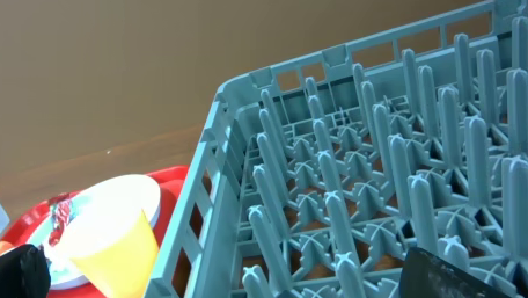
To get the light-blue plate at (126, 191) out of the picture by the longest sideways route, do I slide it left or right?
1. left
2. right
2
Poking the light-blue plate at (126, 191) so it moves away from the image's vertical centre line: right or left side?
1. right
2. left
1
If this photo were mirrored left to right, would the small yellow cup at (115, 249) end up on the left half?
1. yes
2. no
2
